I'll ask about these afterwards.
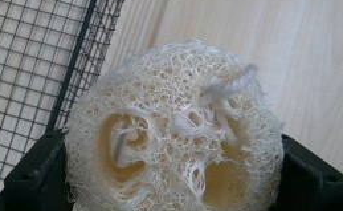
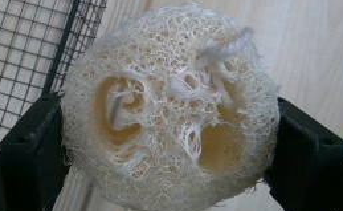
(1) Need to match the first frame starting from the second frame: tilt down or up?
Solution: up
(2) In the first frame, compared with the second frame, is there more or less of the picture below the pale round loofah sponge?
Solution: less
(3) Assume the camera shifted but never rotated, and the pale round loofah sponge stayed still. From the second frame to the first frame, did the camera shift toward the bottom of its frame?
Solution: no
